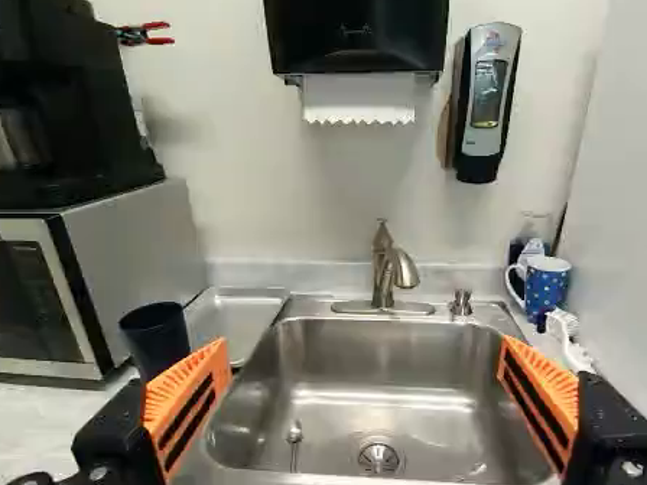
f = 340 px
Prompt: Next: the mug @ x=546, y=286 or the surface at x=537, y=436, which is closer to the camera?
Response: the surface at x=537, y=436

Prompt: Roughly how far is the mug @ x=546, y=286 from the cup @ x=156, y=345 in the actual scene in centimetres?
Response: about 74.8 cm

Prompt: Determine whether the cup @ x=156, y=345 is located at a distance greater than 73 cm from the camera.
Response: nope

Prompt: what's the real distance the tray @ x=237, y=319 to the surface at x=637, y=84
Give it in centimetres.
Response: about 91.2 cm

Prompt: What distance is the tray @ x=237, y=319 from the camera at in centimetres?
Response: about 85.3 cm

Prompt: The surface at x=549, y=404 is how far from the camera in centimetres?
Response: about 11.8 cm

